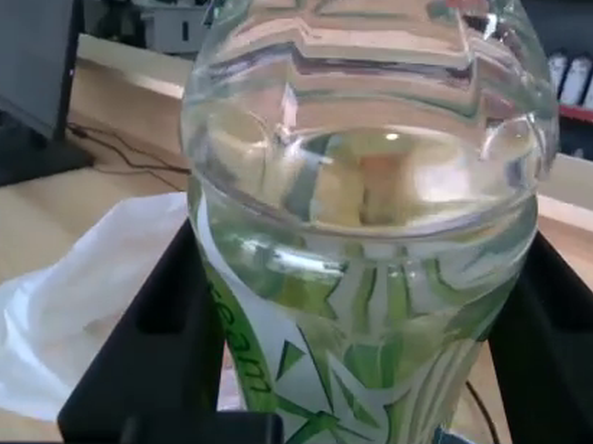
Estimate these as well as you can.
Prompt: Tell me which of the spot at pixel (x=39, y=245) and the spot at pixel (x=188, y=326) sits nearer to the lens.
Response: The spot at pixel (x=188, y=326)

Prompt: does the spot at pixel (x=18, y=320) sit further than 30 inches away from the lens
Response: No

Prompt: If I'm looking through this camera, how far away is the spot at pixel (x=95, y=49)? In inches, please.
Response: About 36.2 inches

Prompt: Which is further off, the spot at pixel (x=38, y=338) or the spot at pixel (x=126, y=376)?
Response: The spot at pixel (x=38, y=338)

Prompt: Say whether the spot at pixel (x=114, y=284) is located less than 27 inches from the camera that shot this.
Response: Yes

